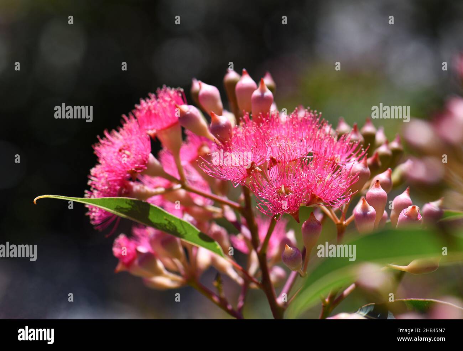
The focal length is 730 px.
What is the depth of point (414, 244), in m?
0.19
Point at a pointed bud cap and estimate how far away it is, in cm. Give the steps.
Pixel: (377, 201)
Opposite edges: (376, 181), (377, 227)
Size in the image = √((377 − 376)² + (227 − 181)²) = 46 px
Actual size ≈ 1.5 cm
Distance from the camera = focal length × actual size ÷ size in the image = 730 × 1.5 ÷ 46 = 23.8 cm
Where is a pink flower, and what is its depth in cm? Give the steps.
Pixel: (124, 149)
Opposite edges: (111, 174), (138, 122)
Size in the image = √((138 − 111)² + (174 − 122)²) = 59 px
Actual size ≈ 2.1 cm
Distance from the camera = focal length × actual size ÷ size in the image = 730 × 2.1 ÷ 59 = 26.0 cm
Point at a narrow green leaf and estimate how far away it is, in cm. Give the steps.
Pixel: (149, 218)
Opposite edges: (38, 196), (222, 252)
Size in the image = √((222 − 38)² + (252 − 196)²) = 192 px
Actual size ≈ 6.5 cm
Distance from the camera = focal length × actual size ÷ size in the image = 730 × 6.5 ÷ 192 = 24.7 cm
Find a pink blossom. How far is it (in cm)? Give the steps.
Pixel: (160, 109)
Opposite edges: (140, 125), (183, 90)
Size in the image = √((183 − 140)² + (125 − 90)²) = 55 px
Actual size ≈ 2.0 cm
Distance from the camera = focal length × actual size ÷ size in the image = 730 × 2.0 ÷ 55 = 26.5 cm
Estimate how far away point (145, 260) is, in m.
0.28
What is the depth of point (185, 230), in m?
0.25
